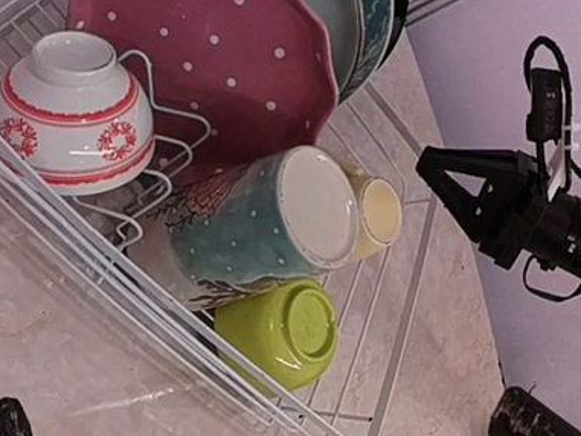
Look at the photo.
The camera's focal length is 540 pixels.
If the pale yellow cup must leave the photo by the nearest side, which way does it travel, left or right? Right.
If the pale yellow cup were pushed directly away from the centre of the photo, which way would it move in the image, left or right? Right.
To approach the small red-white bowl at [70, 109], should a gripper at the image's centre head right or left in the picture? Left.
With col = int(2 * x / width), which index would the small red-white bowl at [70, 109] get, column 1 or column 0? Column 0.
